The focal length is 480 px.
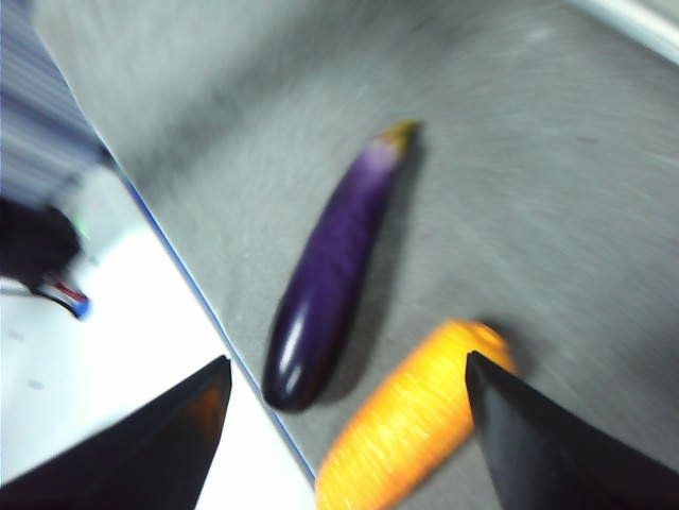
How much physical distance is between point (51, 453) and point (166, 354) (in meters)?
0.121

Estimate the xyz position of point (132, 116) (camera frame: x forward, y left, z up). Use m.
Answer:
(0.429, 0.193, 0.122)

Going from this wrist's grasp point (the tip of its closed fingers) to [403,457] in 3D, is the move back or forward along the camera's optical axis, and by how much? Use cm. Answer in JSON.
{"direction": "forward", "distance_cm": 11.0}

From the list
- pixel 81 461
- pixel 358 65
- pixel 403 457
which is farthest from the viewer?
pixel 358 65

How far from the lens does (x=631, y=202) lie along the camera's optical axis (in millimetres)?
262

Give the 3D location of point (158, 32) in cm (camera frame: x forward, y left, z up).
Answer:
(44.9, 17.7, 20.7)

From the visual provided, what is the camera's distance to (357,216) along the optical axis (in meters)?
0.293

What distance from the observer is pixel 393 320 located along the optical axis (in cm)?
29.1

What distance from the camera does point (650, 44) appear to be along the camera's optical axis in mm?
270

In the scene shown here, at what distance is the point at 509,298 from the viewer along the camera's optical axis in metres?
0.271

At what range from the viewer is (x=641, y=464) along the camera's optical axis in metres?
0.072

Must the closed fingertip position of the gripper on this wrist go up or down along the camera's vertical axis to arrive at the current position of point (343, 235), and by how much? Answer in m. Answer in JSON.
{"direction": "up", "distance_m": 0.041}

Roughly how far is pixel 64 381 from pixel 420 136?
328 mm

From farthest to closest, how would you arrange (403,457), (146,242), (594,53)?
(146,242)
(594,53)
(403,457)

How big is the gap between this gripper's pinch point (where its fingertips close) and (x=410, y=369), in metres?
0.129

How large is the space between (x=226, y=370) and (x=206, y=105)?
332mm

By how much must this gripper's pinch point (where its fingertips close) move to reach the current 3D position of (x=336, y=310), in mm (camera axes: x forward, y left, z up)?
(150, 7, -3)

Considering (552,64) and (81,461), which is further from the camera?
(552,64)

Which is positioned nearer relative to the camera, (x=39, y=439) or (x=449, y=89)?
(x=449, y=89)

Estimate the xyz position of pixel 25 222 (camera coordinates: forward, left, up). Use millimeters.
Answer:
(375, 251, 24)

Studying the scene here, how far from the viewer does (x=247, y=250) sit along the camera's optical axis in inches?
13.59

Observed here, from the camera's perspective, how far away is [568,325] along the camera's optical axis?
25.7 cm

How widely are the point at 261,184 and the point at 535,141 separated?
0.190 m

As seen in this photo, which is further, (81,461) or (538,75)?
(538,75)

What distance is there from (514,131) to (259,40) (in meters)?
0.227

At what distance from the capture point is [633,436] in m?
0.234

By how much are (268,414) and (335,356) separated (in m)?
0.068
